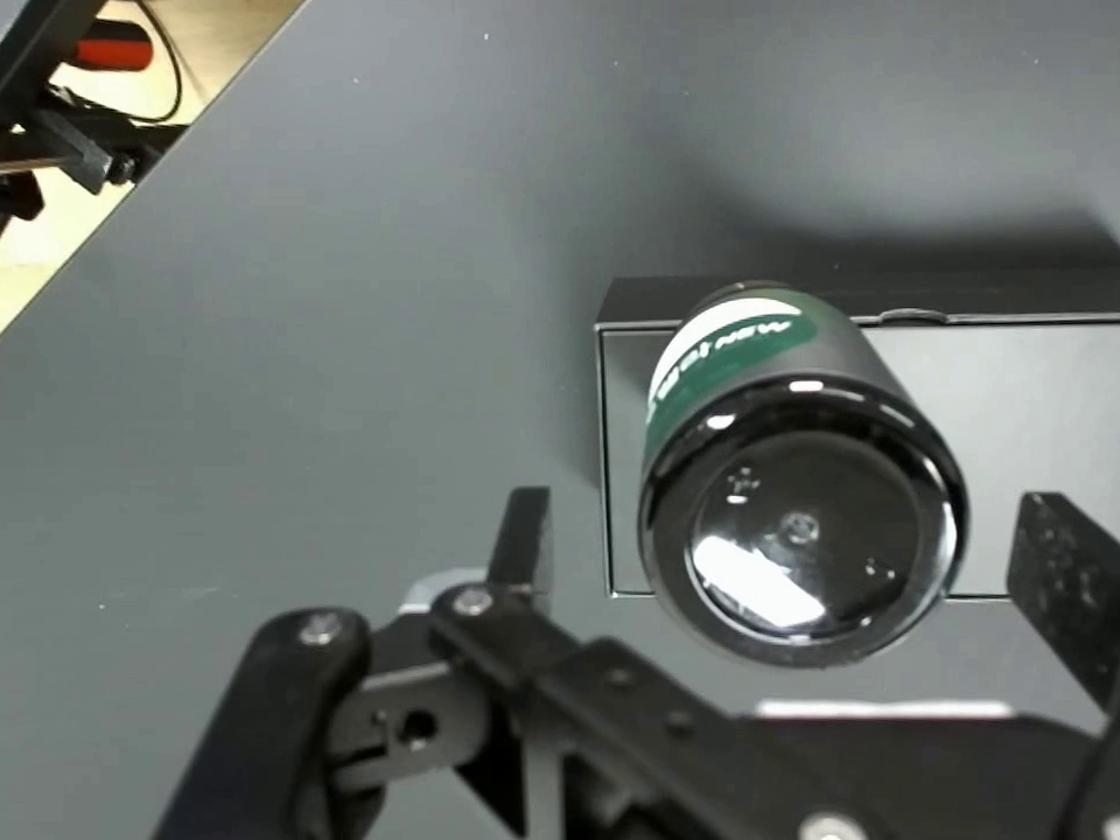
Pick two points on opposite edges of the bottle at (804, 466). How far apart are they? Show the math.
True size: about 6.0 cm
Opposite edges: (653, 581), (904, 391)
Size in the image = sqrt((904 - 653)^2 + (581 - 391)^2) = 315 px
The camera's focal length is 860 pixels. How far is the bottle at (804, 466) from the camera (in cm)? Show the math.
Depth = focal length * true size / size in the image = 860 * 6.0 / 315 = 16.4 cm
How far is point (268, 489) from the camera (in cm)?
38.8
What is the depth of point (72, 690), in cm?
43.9
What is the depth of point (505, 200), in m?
0.335
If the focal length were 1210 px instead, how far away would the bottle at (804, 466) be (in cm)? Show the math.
Depth = focal length * true size / size in the image = 1210 * 6.0 / 315 = 23.0 cm
